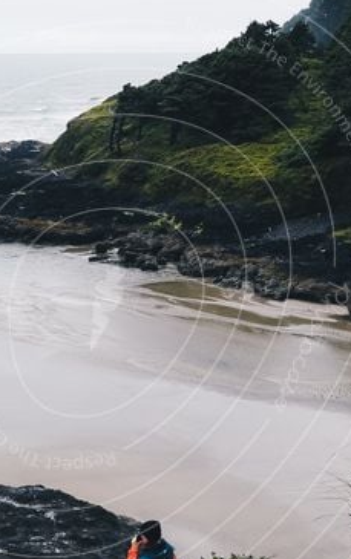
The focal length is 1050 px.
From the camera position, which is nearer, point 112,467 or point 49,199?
point 112,467

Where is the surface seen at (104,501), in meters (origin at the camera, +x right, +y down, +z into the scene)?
(-1.22, 3.85, 17.93)

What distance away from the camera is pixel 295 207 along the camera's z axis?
43.7 m

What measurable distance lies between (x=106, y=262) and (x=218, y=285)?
6.33 meters

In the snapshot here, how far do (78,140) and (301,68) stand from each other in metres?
15.1

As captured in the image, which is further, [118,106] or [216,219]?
[118,106]

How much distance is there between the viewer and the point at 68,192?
176 ft

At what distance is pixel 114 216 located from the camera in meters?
49.8

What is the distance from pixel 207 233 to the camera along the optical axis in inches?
1745

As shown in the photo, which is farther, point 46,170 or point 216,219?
point 46,170

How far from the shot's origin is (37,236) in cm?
4861

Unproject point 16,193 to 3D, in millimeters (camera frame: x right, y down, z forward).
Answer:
(-8379, -4508, 54952)

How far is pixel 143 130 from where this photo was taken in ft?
188

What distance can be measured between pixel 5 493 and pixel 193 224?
31.1m

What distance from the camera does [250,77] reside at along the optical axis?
5313cm

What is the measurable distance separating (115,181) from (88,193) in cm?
153

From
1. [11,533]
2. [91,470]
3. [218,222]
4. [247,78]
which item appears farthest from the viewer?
[247,78]

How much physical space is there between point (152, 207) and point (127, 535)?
35.2 metres

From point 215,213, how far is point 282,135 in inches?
280

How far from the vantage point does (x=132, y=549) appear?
1058 cm

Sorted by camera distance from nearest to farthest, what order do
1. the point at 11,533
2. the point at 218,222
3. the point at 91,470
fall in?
1. the point at 11,533
2. the point at 91,470
3. the point at 218,222

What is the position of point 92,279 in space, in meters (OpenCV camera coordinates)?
(-3.17, 0.00, 40.00)

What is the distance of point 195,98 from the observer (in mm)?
52914
